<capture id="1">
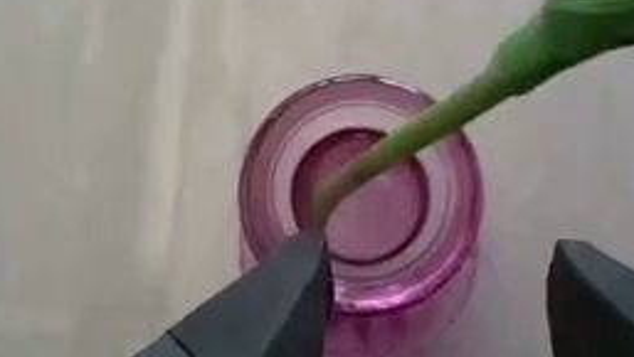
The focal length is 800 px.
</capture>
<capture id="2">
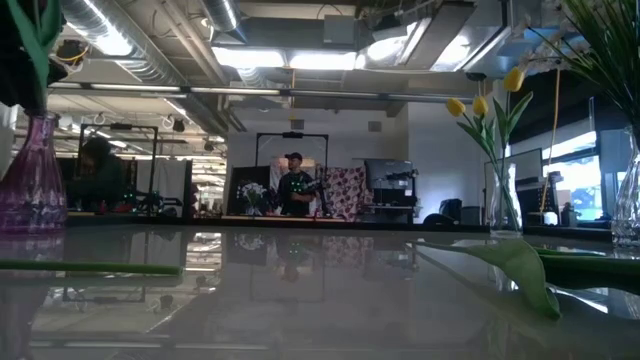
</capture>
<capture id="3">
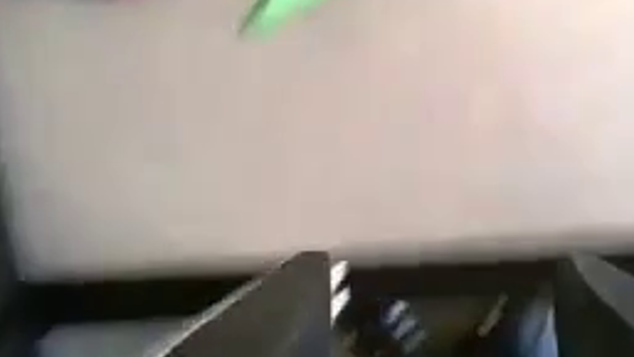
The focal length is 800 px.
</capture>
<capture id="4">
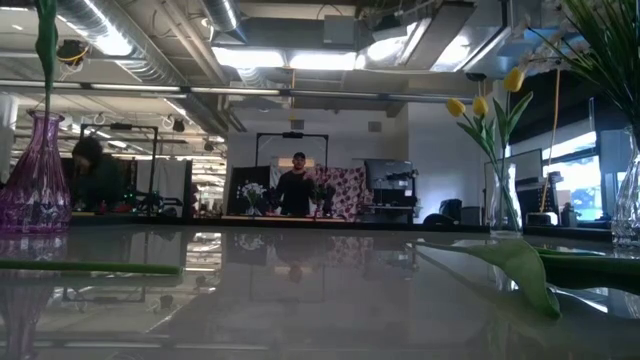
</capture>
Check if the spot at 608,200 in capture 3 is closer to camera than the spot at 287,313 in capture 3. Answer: no
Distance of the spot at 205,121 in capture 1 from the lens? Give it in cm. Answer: From where the picture was taken, the spot at 205,121 in capture 1 is about 25.7 centimeters away.
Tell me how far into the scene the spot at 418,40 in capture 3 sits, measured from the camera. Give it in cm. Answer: The estimated depth of the spot at 418,40 in capture 3 from the camera is 24.9 centimeters.
